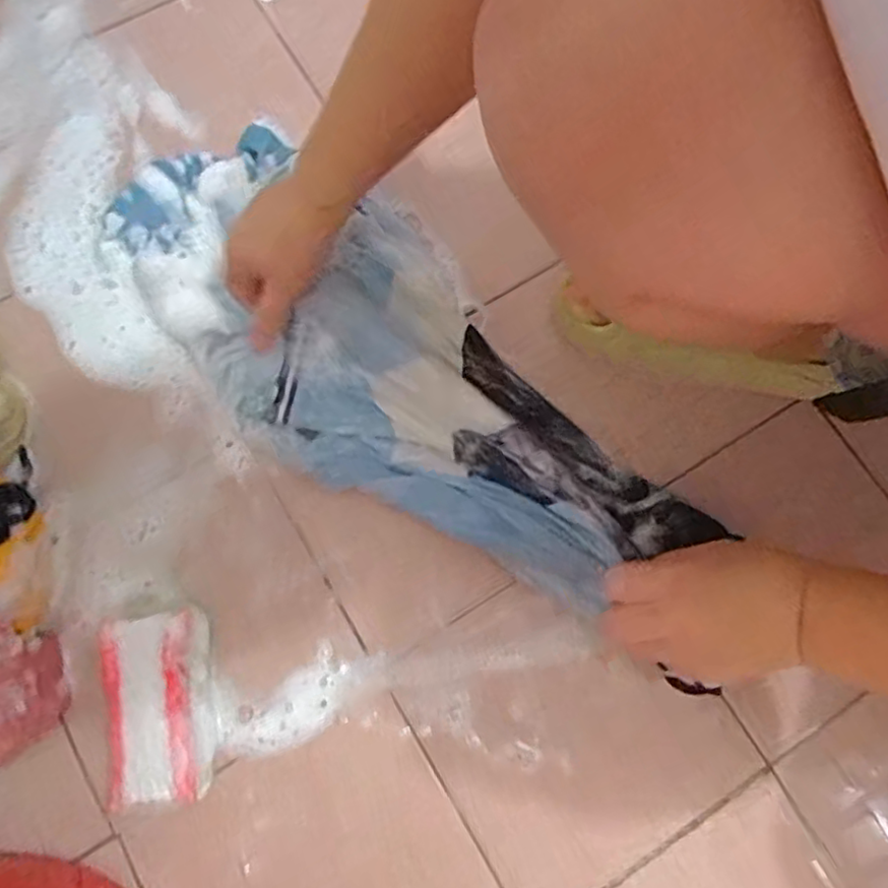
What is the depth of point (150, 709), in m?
0.430
